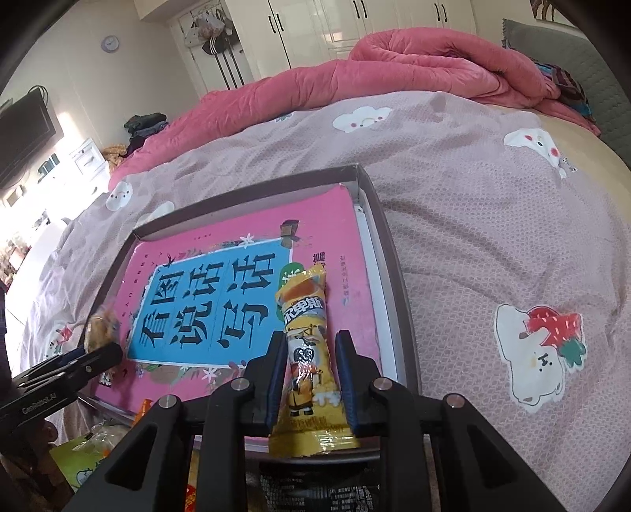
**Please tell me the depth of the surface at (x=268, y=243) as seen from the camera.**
21.2 centimetres.

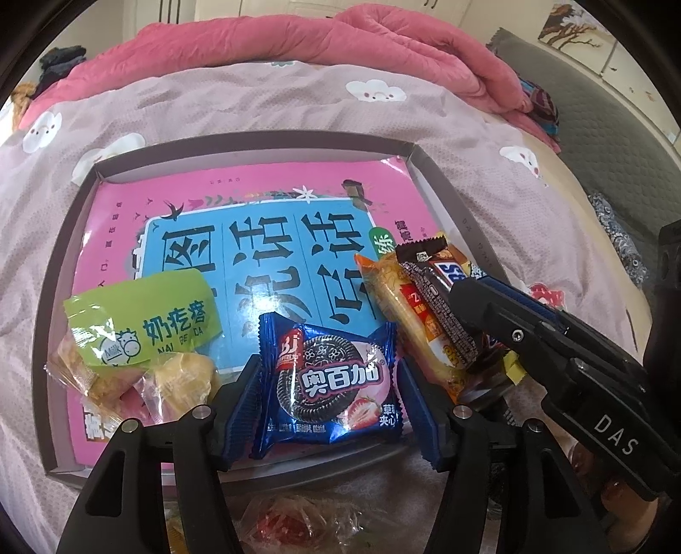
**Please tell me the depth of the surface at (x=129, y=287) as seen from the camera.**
9.2 centimetres.

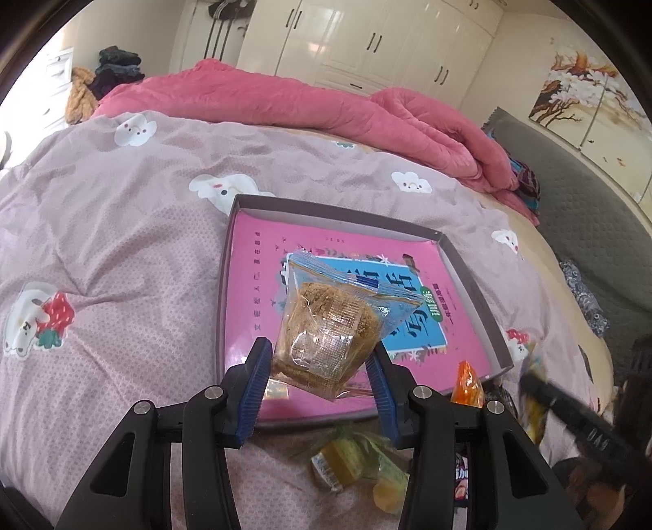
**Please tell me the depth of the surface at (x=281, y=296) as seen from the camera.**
22.3 centimetres.

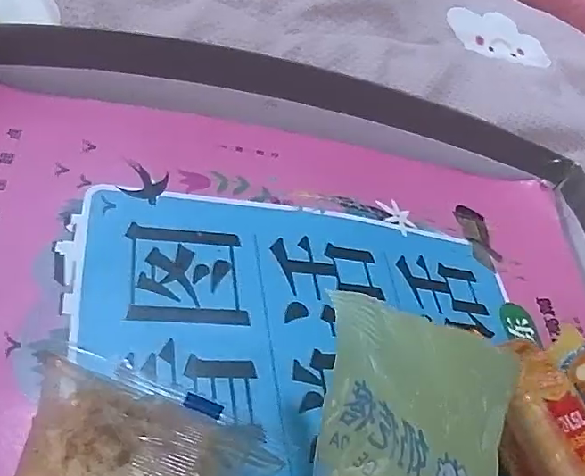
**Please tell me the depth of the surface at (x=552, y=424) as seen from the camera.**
14.9 centimetres.

